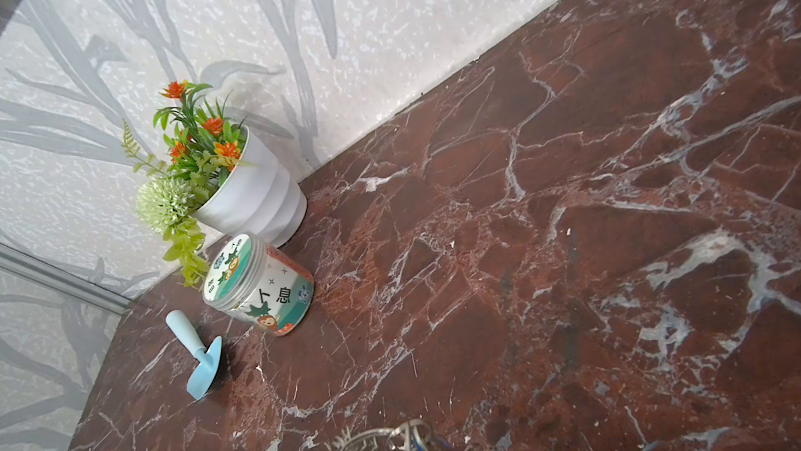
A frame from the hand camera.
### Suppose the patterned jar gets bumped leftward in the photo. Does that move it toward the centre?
no

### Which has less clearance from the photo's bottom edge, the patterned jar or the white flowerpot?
the patterned jar

